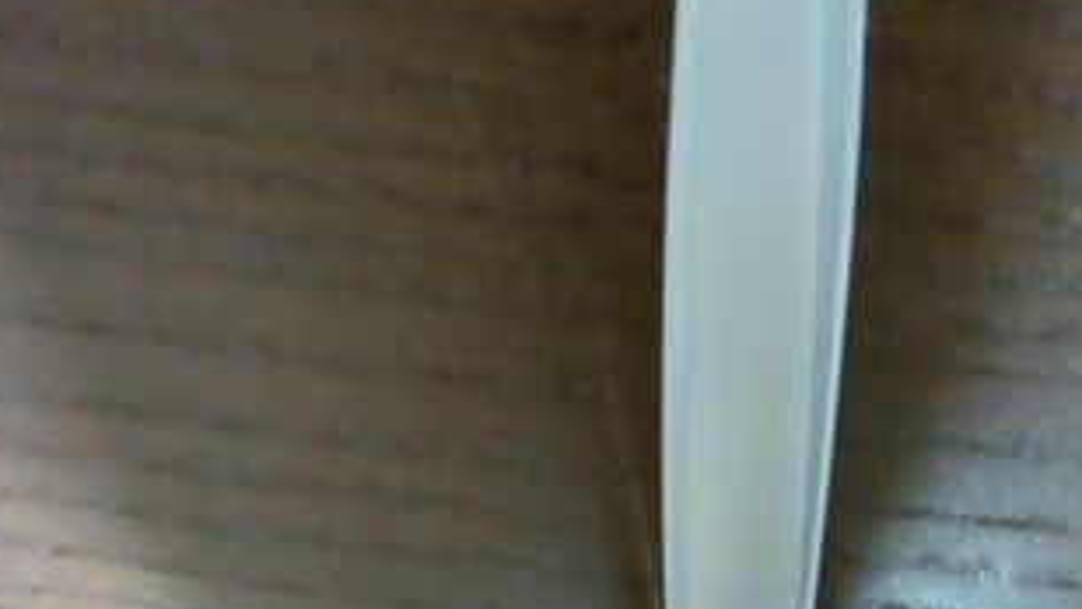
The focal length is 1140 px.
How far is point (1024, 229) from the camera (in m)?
0.064
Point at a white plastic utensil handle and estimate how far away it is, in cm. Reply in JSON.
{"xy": [768, 29], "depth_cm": 5.7}
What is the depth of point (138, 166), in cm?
6.1
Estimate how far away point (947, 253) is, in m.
0.064
